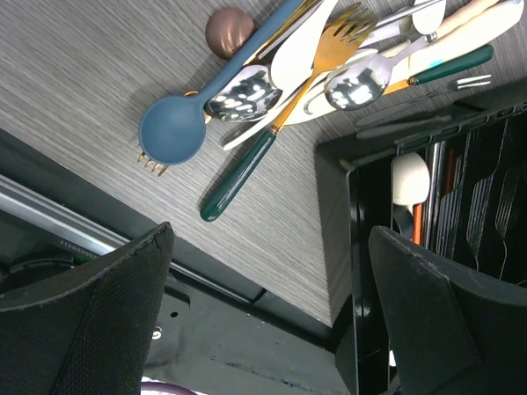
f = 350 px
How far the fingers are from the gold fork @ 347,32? 15.4 cm
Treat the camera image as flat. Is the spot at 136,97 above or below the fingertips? above
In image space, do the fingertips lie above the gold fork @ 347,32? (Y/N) N
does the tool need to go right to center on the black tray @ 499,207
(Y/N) Y
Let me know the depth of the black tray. 38.6 cm
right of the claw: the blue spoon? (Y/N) N
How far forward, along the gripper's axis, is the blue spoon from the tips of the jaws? 8.3 cm
